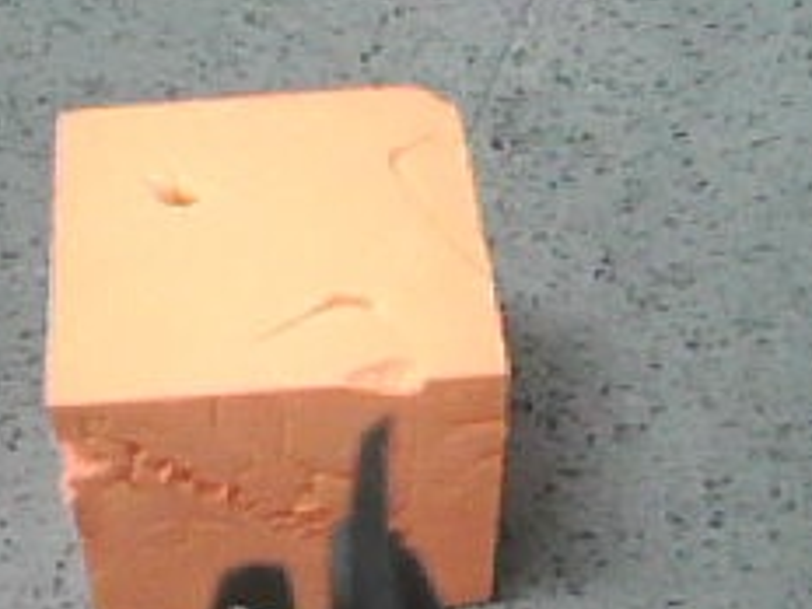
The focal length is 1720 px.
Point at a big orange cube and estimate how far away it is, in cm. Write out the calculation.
Position in the image: (271, 267)
Edge pixels: (48, 376), (502, 337)
Size in the image = √((502 − 48)² + (376 − 337)²) = 456 px
True size ≈ 6.2 cm
Depth = focal length × true size ÷ size in the image = 1720 × 6.2 ÷ 456 = 23.4 cm
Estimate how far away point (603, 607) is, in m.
0.273
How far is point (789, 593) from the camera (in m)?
0.273
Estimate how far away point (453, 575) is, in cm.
26.7
